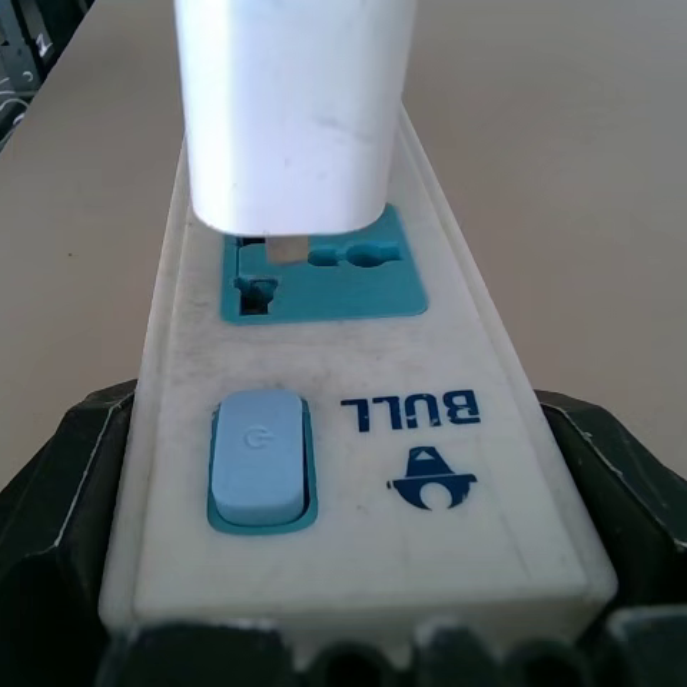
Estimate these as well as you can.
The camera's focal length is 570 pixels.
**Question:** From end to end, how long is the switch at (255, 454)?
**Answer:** ~0.7 in

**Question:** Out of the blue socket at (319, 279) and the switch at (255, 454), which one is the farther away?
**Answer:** the blue socket

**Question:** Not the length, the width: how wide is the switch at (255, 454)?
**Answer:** ~0.4 in

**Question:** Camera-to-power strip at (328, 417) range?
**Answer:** ~3.0 in

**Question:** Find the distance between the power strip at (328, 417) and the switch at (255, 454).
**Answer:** ~0.5 in

